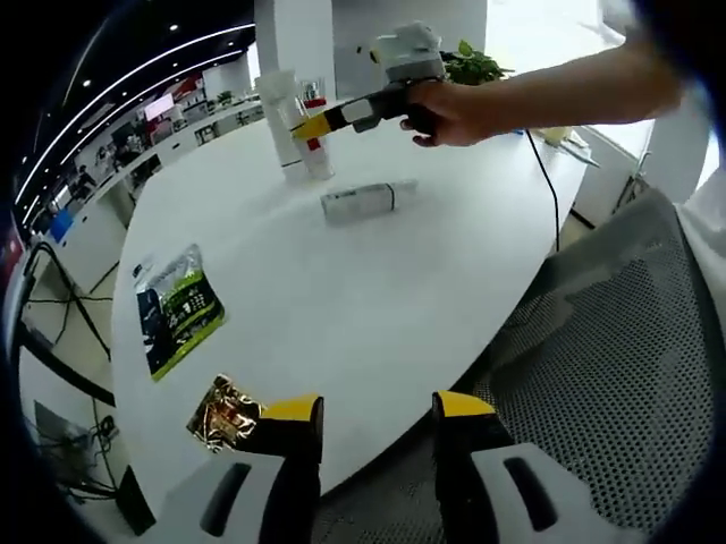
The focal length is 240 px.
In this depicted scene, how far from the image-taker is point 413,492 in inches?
4.35

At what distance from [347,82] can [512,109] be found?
11.066 feet

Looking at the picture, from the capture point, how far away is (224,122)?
299.8 centimetres

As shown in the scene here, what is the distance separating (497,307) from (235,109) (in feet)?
9.378

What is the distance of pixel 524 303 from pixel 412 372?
5.44 inches

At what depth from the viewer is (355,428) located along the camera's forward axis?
0.138 meters

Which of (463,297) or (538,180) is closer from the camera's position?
(463,297)

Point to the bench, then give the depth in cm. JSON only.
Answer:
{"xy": [340, 295], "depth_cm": 20.5}

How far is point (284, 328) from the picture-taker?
0.185 m

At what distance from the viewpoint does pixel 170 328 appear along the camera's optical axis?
177 mm

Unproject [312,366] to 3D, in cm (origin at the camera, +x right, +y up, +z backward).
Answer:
(-4.5, -5.8, -16.6)

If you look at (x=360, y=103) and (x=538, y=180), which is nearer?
(x=360, y=103)

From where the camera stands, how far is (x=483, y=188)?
32.5cm

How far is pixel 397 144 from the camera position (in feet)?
1.435

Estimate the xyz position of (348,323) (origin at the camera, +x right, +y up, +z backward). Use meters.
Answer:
(-0.020, -0.029, -0.188)

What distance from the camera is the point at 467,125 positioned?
0.652ft

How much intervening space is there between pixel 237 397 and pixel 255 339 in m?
0.051

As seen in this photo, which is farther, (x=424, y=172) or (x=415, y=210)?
(x=424, y=172)
